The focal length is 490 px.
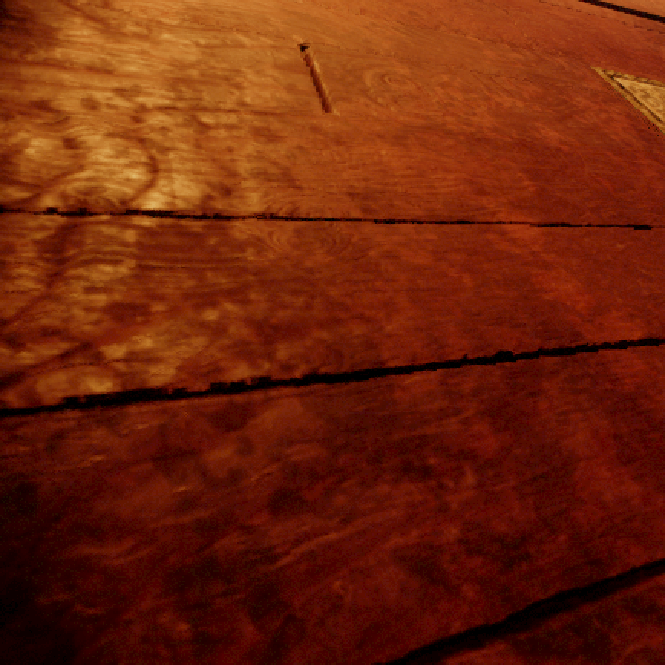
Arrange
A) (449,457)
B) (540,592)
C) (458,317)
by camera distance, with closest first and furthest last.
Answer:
(540,592)
(449,457)
(458,317)

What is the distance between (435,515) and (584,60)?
1.44 m

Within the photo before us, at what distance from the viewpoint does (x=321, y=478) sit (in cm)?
40

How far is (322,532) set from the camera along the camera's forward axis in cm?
37

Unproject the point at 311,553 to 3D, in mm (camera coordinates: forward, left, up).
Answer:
(362, 14, -164)

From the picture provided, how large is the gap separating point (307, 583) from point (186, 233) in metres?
0.37

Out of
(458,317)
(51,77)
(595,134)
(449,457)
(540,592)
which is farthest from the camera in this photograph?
(595,134)

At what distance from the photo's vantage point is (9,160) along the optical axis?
0.54 meters

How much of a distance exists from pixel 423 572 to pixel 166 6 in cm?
97

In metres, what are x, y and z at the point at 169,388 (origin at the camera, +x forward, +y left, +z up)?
(0.42, 0.14, -0.05)

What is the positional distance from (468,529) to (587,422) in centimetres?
20

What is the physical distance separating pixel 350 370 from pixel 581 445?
248 mm

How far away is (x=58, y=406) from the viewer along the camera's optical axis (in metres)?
0.39

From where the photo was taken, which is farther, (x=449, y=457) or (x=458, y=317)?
(x=458, y=317)

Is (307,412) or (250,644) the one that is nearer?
(250,644)

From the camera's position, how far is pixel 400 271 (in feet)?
1.92

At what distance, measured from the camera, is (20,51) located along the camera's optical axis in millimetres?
676

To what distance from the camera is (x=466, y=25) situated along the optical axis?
49.4 inches

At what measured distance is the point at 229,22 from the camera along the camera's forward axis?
900 mm

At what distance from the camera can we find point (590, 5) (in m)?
1.81

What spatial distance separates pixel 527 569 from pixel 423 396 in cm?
17

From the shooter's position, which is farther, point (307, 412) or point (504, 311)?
point (504, 311)

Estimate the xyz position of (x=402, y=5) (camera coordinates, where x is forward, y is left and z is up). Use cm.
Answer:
(122, -18, 81)
